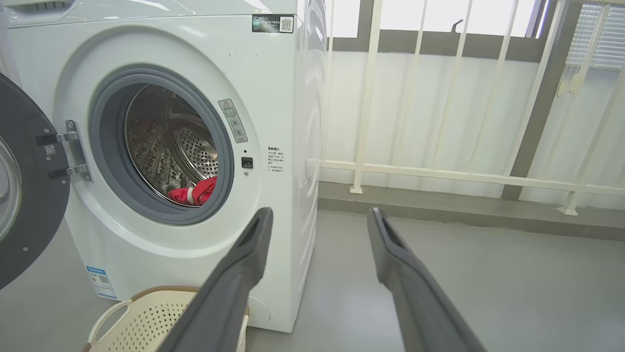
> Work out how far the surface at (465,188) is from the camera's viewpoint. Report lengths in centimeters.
The depth is 131cm.
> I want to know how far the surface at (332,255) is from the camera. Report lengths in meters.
That's 0.90m.
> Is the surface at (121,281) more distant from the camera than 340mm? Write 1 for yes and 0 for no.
1
